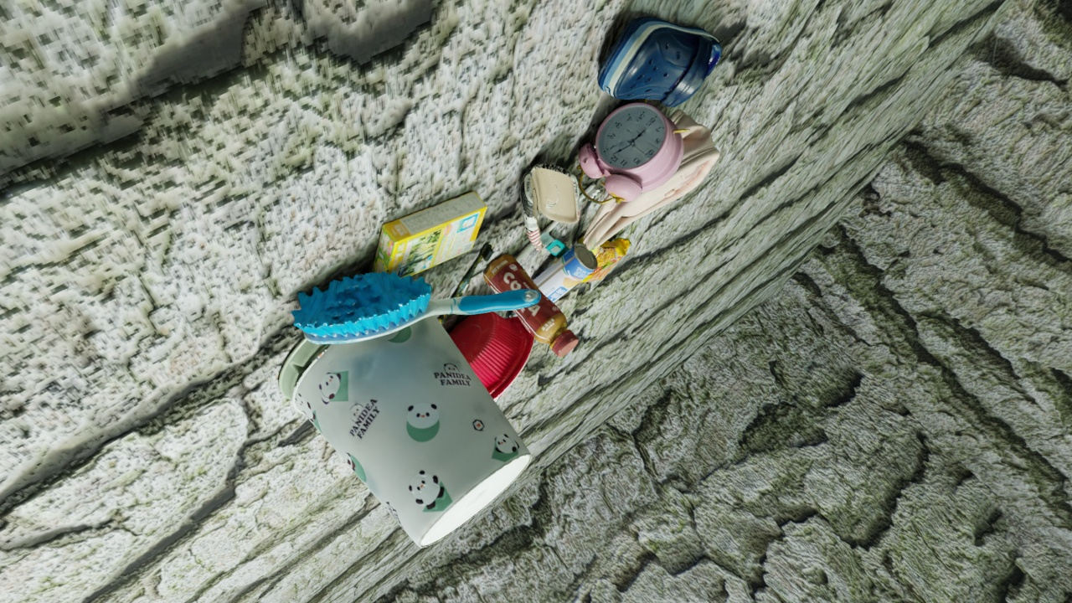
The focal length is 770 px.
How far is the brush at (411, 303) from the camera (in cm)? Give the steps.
Edge pixels: (302, 332), (536, 290)
Physical size across the line of sight ≈ 29.1 cm
Apparent size = √((536 - 302)² + (332 - 290)²) = 238 px
Distance = focal length · physical size / apparent size = 770 · 29.1 / 238 = 94.1 cm
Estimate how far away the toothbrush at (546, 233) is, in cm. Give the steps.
Edge pixels: (525, 187), (525, 258)
Physical size across the line of sight ≈ 11.1 cm
Apparent size = 258 - 187 = 71 px
Distance = focal length · physical size / apparent size = 770 · 11.1 / 71 = 120.4 cm
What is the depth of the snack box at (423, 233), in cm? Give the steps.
Edge pixels: (375, 257), (484, 216)
Physical size across the line of sight ≈ 14.4 cm
Apparent size = √((484 - 375)² + (257 - 216)²) = 116 px
Distance = focal length · physical size / apparent size = 770 · 14.4 / 116 = 95.6 cm
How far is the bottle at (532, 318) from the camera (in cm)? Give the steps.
Edge pixels: (492, 260), (570, 352)
Physical size across the line of sight ≈ 18.1 cm
Apparent size = √((570 - 492)² + (352 - 260)²) = 121 px
Distance = focal length · physical size / apparent size = 770 · 18.1 / 121 = 115.2 cm
